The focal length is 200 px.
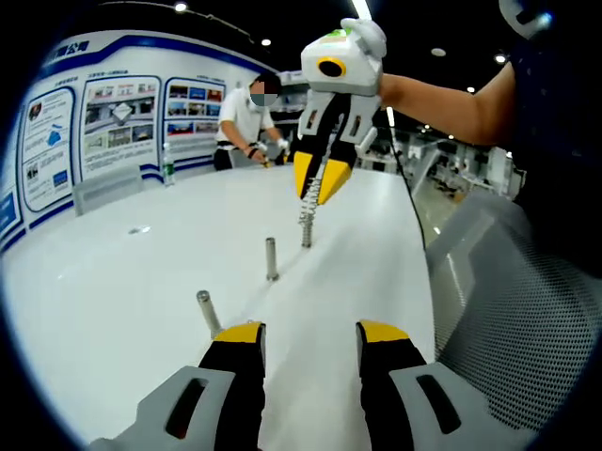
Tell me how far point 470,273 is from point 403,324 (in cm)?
14.0

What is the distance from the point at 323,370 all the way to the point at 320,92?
0.28m

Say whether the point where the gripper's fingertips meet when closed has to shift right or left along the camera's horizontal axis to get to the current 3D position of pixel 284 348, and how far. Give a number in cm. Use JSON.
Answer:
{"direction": "left", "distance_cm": 2.4}

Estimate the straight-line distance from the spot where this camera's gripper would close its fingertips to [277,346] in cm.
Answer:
7.3

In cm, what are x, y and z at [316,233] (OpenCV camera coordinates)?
(1.9, 0.5, 38.6)

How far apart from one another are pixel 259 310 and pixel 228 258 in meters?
0.12

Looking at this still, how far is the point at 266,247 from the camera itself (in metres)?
0.23

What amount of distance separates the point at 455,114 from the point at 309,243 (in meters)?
0.33

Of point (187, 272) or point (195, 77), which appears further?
point (195, 77)

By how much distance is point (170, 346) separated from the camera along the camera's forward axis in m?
0.14

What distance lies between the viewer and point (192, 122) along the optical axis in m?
1.83

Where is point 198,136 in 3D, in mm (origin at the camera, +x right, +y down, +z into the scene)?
(-1316, -1151, 1992)

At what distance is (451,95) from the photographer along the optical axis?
19.0 centimetres

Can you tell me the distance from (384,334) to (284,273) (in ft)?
0.63

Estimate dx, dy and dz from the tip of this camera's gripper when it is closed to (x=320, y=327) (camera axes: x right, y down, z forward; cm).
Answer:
(1.0, 3.9, 6.9)

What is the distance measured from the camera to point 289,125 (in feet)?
7.82

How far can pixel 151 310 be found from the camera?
0.17 m

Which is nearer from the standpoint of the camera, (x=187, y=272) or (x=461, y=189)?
(x=187, y=272)

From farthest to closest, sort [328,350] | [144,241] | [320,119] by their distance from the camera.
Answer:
[144,241] → [320,119] → [328,350]

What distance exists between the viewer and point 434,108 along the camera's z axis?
20.9cm

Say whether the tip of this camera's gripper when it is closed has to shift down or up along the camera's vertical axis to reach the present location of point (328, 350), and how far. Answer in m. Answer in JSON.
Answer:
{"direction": "down", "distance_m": 0.051}

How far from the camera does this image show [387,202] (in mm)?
637

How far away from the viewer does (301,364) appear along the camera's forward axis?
0.475ft

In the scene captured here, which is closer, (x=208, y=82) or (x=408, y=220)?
(x=408, y=220)

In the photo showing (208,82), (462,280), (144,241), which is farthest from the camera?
(208,82)

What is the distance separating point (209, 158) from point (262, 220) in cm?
232.3

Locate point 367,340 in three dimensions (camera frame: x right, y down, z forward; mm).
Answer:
(30, 54, 84)
